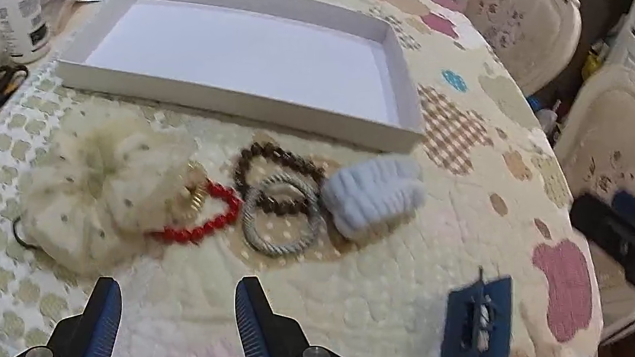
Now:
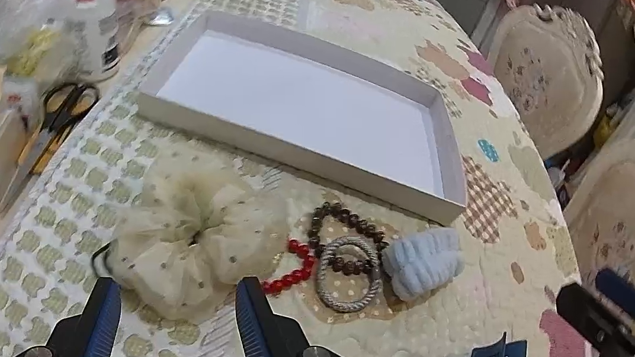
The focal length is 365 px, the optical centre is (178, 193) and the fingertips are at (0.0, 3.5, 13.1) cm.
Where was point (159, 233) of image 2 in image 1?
[63, 188]
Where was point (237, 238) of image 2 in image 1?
[134, 181]
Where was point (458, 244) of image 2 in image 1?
[416, 174]
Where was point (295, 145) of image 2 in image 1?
[226, 90]
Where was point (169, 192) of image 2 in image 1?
[74, 148]
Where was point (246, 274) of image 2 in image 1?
[158, 222]
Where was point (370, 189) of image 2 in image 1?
[313, 127]
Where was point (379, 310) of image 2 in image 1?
[323, 252]
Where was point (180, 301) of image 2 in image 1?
[84, 253]
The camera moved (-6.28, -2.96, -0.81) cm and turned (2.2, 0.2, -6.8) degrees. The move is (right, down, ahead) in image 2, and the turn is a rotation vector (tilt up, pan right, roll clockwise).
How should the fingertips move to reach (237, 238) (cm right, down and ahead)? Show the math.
In image 1: (134, 181)
Lens distortion: small
With the camera's turn undone = (134, 181) rotated by (-2.2, -0.2, 6.8) degrees = (134, 190)
Shift in x = 134 − 237 = -103 px
Pixels from centre = 134 − 178 = -44 px
Depth = (focal length × move right − pixels from centre × move ahead) ÷ shift = (365 × (-6.28) − (-44) × (-0.81)) ÷ (-103) = (-2292.2 − 35.64) ÷ (-103) = -2327.84 ÷ (-103) = 22.6 cm
Right of the camera = (x − centre x) × depth ÷ focal length = (237 − 178) × 22.6 ÷ 365 = 3.7 cm
Down from the camera = (y − centre y) × depth ÷ focal length = (238 − 193) × 22.6 ÷ 365 = 2.8 cm
From the fingertips = (right, down, depth) − fingertips = (3.7, 2.8, 22.6) − (0.0, 3.5, 13.1) = (3.7, -0.7, 9.5) cm
Would the fingertips close on that exact spot? no
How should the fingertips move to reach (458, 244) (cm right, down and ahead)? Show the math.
In image 1: (416, 174)
Lens distortion: too large to triangulate
Estimated depth ≈ 23.9 cm
Right of the camera ≈ 23.6 cm
Down from the camera ≈ 4.3 cm
From the fingertips = (right, down, depth) − fingertips = (23.6, 4.3, 23.9) − (0.0, 3.5, 13.1) = (23.6, 0.8, 10.8) cm
Would the fingertips close on that exact spot? no
